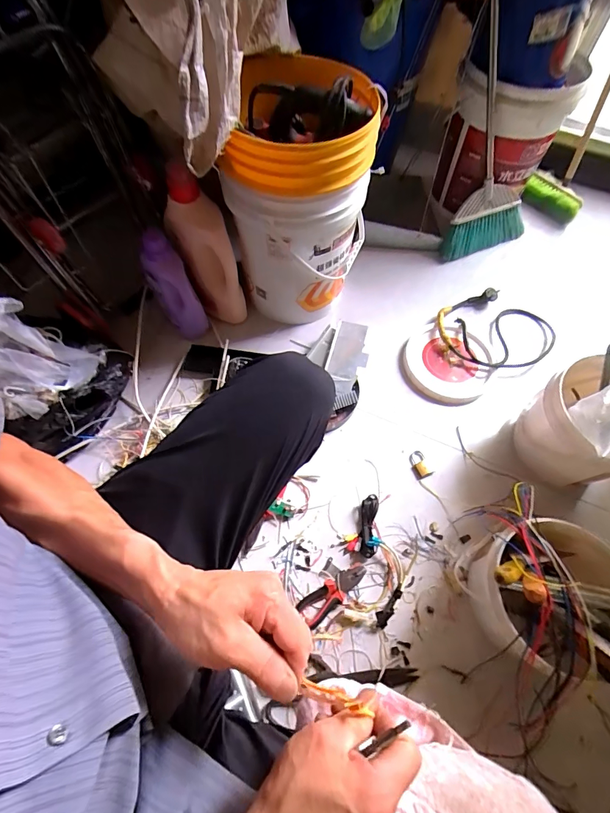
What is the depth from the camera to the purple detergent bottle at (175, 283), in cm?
91.8
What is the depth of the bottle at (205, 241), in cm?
89.2
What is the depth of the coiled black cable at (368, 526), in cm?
79.5
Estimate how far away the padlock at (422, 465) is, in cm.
86.7
